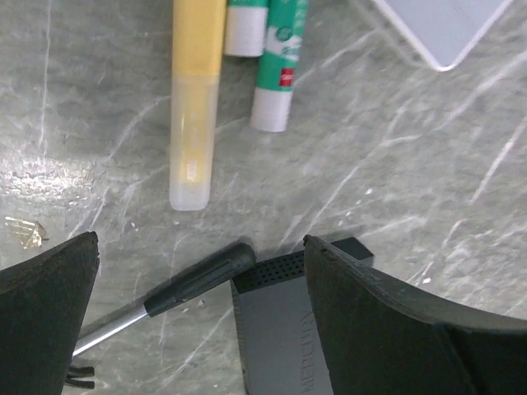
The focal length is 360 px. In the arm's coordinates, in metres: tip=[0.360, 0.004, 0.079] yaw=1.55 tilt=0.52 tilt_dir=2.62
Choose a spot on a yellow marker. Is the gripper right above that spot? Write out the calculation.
Yellow marker: pixel (187, 88)
Spot straight below the gripper: (177, 188)
Offset right in the picture ≈ 0.006 m
Offset up in the picture ≈ 0.055 m
Picture right, in the arm's axes = (cos(yaw), sin(yaw)) = (cos(1.55), sin(1.55)) = (0.021, 1.000)
Picture up, in the arm's axes = (-sin(yaw), cos(yaw)) = (-1.000, 0.021)
Move = offset right · picture right + offset up · picture up = 0.006 · (0.021, 1.000) + 0.055 · (-1.000, 0.021) = (-0.055, 0.007) m
New position = tip + move = (0.360, 0.004) + (-0.055, 0.007) = (0.305, 0.011) m
Distance to move = √((-0.055)² + 0.007²) = 0.055 m
Lined up (within 0.02 m)? 0.055 ≥ 0.02, so no
